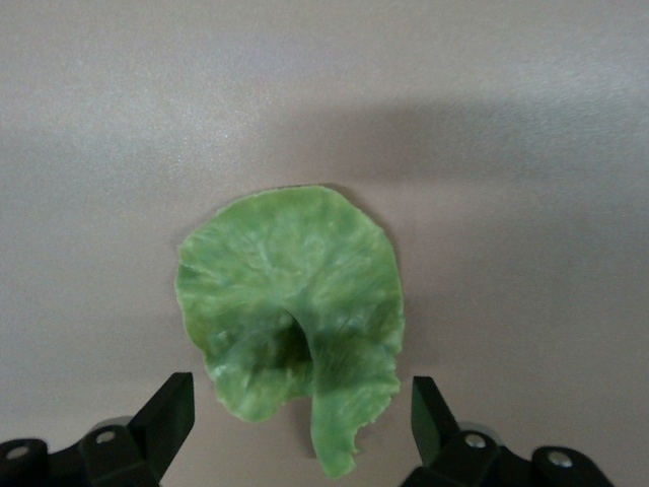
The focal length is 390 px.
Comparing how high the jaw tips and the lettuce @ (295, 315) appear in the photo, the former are lower.
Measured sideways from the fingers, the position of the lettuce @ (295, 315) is 0.005m left.
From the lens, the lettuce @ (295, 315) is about 0.187m away.
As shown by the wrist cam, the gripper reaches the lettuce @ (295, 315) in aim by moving up.
